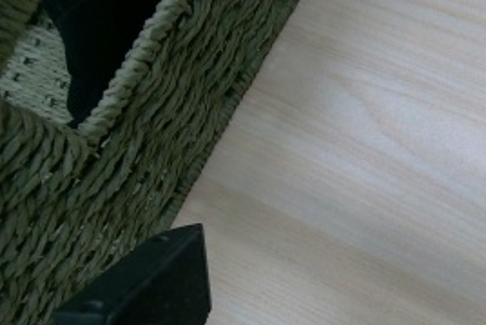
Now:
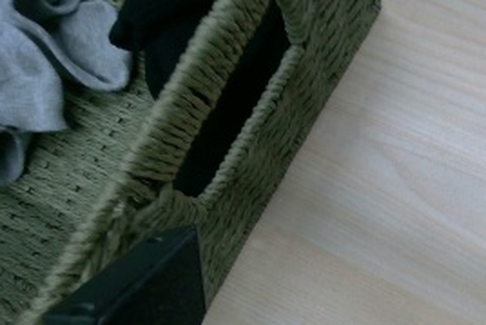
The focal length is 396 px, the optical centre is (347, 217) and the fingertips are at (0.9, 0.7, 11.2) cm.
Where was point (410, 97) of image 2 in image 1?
[384, 21]
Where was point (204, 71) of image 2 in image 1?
out of view
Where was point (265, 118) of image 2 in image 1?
[174, 22]
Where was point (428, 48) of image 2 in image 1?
out of view
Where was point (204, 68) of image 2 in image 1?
out of view
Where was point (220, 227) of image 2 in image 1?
[125, 176]
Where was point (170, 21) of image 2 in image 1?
out of view
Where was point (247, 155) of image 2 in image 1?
[151, 72]
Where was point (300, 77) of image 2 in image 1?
out of view
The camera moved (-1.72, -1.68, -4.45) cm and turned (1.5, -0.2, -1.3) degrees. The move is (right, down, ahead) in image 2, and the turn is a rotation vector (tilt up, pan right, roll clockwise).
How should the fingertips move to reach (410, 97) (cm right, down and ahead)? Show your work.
Match in image 1: (384, 21)
Lens distortion: small
Corrected for the turn = (384, 21) rotated by (-1.5, 0.2, 1.3) degrees = (389, 35)
Disparity in y = 35 - 97 = -62 px
Pixels from centre = 35 - 217 = -182 px
Depth = (focal length * move down - pixels from centre * move ahead) / disparity = (396 * (-1.68) - (-182) * (-4.45)) / (-62) = (-665.28 - 809.9) / (-62) = -1475.18 / (-62) = 23.8 cm
Right of the camera = (x - centre x) * depth / focal length = (410 - 347) * 23.8 / 396 = 3.8 cm
Down from the camera = (y - centre y) * depth / focal length = (97 - 217) * 23.8 / 396 = -7.2 cm
Offset = (right, down, depth) - fingertips = (3.8, -7.2, 23.8) - (0.9, 0.7, 11.2) = (2.9, -7.9, 12.6) cm
Between the fingers? no
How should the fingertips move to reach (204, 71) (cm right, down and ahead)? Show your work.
Match in image 1: out of view, so can't triangulate
Depth by eye ≈ 12.2 cm
Right of the camera = (x - centre x) * depth / focal length = (204 - 347) * 12.2 / 396 = -4.4 cm
Down from the camera = (y - centre y) * depth / focal length = (71 - 217) * 12.2 / 396 = -4.5 cm
Offset = (right, down, depth) - fingertips = (-4.4, -4.5, 12.2) - (0.9, 0.7, 11.2) = (-5.3, -5.2, 1.0) cm
Between the fingers? no
